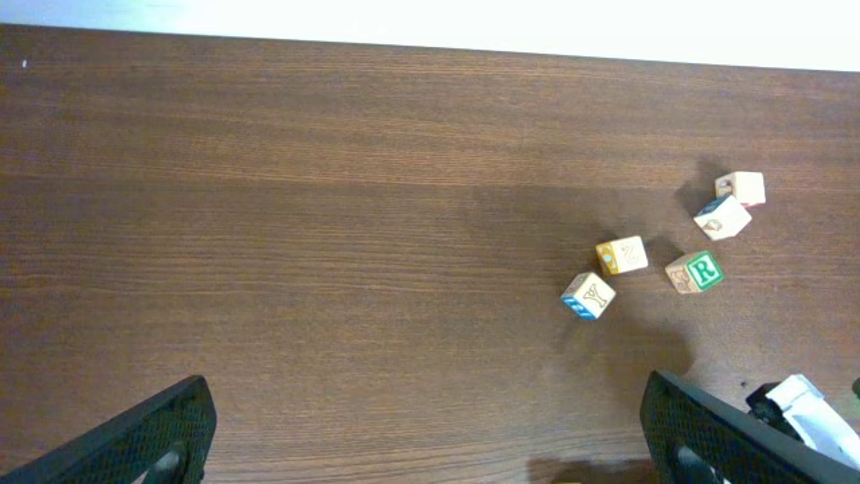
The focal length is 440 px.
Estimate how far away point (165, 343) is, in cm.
37.8
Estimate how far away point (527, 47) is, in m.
0.459
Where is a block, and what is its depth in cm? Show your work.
Position in the image: (589, 295)
Edges: (573, 282), (604, 310)
Apparent span = sqrt((604 - 573)^2 + (310 - 282)^2) = 42 px
Real span: about 3.6 cm
Depth = focal length * real span / apparent span = 440 * 3.6 / 42 = 37.7 cm
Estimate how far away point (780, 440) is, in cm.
6.9
